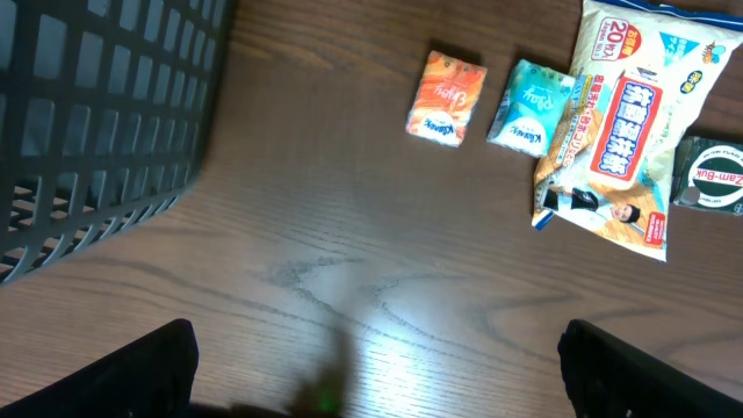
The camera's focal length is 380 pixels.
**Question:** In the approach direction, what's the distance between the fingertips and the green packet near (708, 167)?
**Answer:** about 9.8 inches

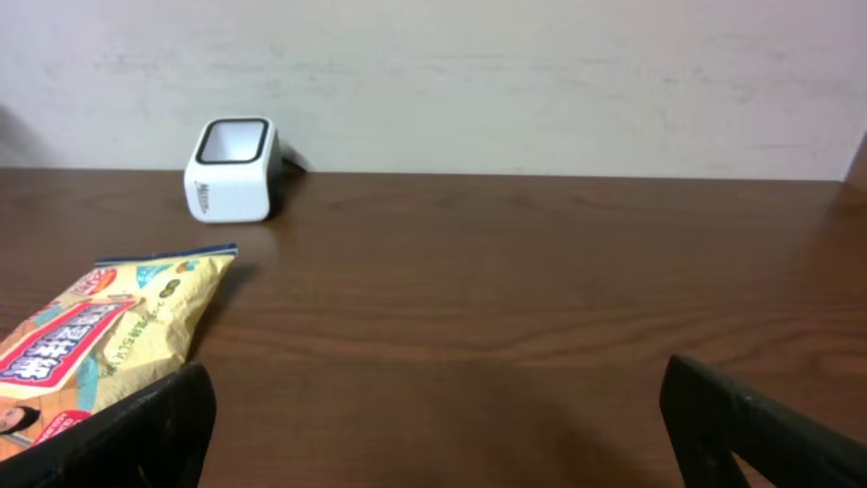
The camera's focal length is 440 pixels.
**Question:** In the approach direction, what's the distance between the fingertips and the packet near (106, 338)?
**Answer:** about 6.5 inches

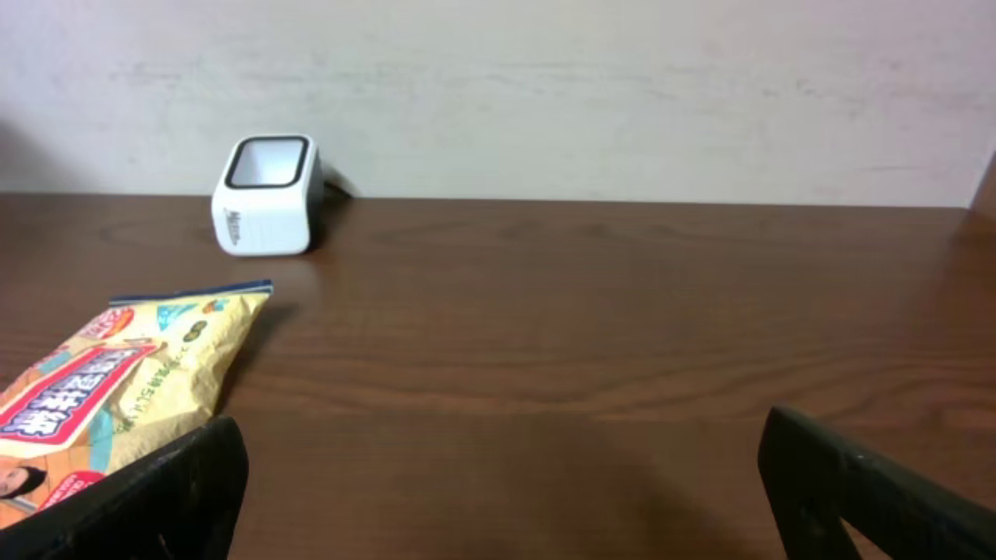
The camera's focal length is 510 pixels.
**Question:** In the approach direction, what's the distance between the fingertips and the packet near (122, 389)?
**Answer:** about 6.5 inches

